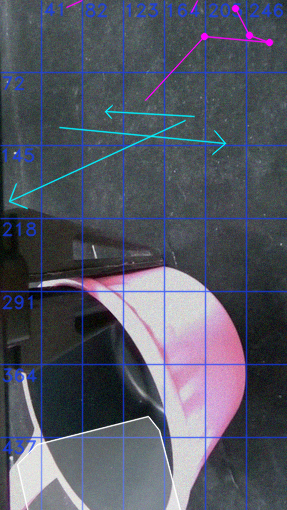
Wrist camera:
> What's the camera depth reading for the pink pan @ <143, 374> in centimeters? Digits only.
11.4
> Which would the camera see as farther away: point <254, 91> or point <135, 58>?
point <135, 58>
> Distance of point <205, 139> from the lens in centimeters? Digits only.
10.8
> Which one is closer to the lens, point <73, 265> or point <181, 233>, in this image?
point <73, 265>
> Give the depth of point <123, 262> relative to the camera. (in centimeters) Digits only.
8.3
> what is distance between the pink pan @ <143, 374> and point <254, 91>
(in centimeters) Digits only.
12.3
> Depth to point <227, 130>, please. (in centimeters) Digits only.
10.2
